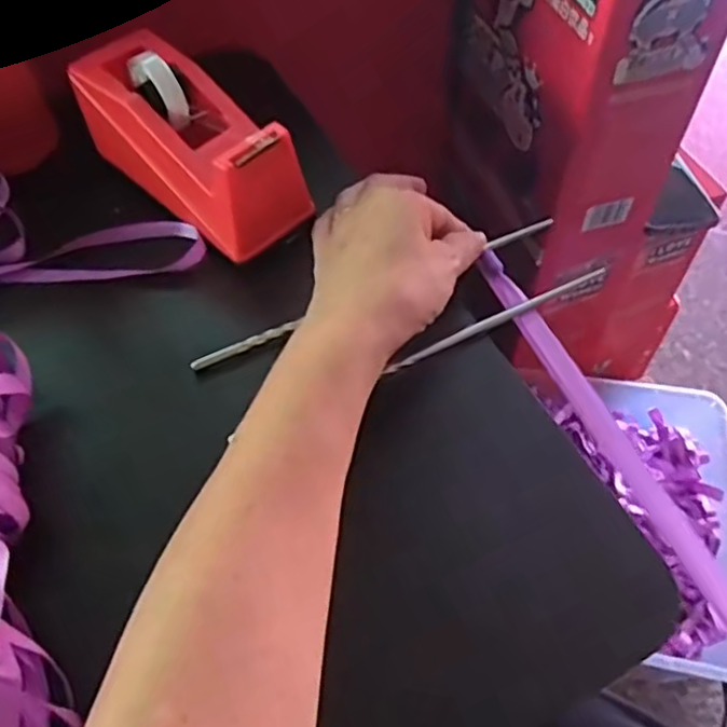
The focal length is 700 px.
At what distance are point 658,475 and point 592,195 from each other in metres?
0.317

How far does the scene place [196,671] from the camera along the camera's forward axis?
0.215 m

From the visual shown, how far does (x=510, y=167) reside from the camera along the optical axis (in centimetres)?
63.8

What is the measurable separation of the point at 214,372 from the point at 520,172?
371mm

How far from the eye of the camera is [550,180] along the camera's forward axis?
58.3cm

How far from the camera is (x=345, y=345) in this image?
0.294 metres

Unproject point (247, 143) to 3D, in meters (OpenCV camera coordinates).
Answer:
(-0.061, -0.115, 0.366)

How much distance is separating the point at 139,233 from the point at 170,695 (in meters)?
0.286

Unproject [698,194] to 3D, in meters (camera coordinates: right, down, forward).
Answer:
(0.326, -0.164, 0.681)

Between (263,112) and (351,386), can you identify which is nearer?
(351,386)

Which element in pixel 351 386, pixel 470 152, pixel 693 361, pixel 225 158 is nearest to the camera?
pixel 351 386

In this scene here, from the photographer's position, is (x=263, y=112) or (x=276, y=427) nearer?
(x=276, y=427)

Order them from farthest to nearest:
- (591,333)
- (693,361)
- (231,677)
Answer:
(693,361), (591,333), (231,677)

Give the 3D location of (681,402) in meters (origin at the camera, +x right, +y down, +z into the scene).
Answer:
(0.354, 0.044, 0.780)

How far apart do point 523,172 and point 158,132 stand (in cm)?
34.5

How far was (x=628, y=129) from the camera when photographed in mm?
536

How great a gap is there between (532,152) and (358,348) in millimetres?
371

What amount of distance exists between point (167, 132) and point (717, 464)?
0.637 m

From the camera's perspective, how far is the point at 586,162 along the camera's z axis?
551 millimetres

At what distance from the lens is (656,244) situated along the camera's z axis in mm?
708

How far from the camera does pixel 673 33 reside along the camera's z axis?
47.0cm

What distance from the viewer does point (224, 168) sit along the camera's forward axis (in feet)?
1.178
